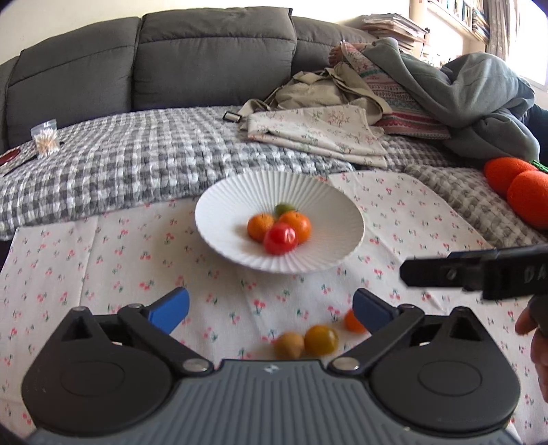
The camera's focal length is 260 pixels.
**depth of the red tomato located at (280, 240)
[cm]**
About 27.4 centimetres.

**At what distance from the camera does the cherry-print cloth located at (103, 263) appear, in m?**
About 0.271 metres.

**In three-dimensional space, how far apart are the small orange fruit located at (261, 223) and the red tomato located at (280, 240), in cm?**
About 4.4 centimetres.

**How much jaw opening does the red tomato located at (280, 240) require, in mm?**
About 37 millimetres.

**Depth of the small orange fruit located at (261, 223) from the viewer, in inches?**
About 12.1 inches.

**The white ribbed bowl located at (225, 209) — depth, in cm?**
About 33.7 centimetres.

